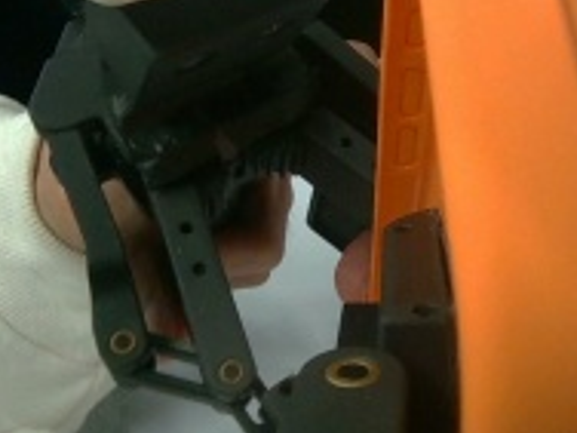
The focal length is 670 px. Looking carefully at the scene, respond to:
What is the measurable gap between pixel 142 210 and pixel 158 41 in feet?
0.14

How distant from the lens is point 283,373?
33.0cm

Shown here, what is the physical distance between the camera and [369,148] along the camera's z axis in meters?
0.17

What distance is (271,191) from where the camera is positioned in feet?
0.69

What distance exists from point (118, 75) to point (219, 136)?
0.081 feet

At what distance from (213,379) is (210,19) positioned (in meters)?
0.07

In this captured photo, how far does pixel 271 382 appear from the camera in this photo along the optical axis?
12.90 inches

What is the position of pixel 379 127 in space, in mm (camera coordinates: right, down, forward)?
(22, -21, 159)

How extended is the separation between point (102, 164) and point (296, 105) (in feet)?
0.15

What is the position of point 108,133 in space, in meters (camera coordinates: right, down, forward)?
(-0.040, -0.019, 0.162)

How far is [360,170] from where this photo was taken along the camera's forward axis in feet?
0.54

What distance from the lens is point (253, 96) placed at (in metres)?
0.16

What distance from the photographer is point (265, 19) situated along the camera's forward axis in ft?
0.48

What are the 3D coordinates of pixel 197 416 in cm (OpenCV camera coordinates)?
(-4.2, 9.7, 33.0)

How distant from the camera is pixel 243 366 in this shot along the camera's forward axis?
0.474 feet

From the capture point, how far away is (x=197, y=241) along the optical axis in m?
0.15

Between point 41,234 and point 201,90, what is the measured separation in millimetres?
95
